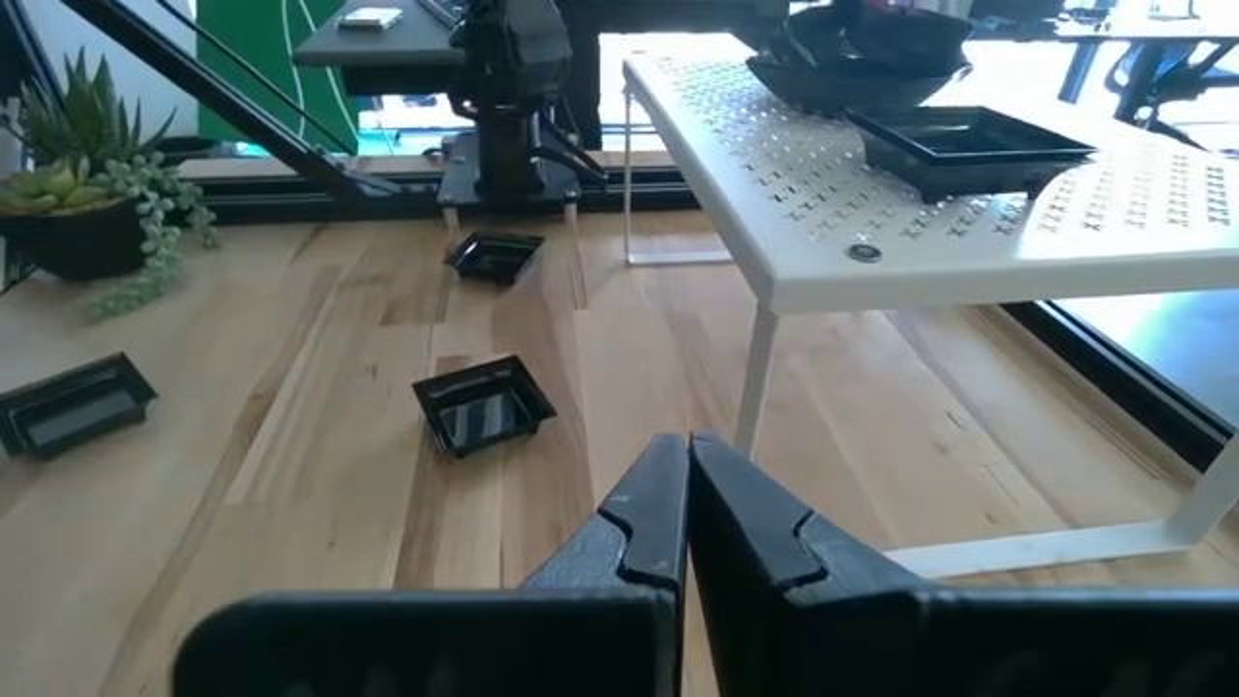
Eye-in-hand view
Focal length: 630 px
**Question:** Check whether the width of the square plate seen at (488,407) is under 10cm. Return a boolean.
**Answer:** True

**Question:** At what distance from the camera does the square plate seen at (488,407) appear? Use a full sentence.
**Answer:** The distance from the camera to the square plate seen at (488,407) is 34.8cm.

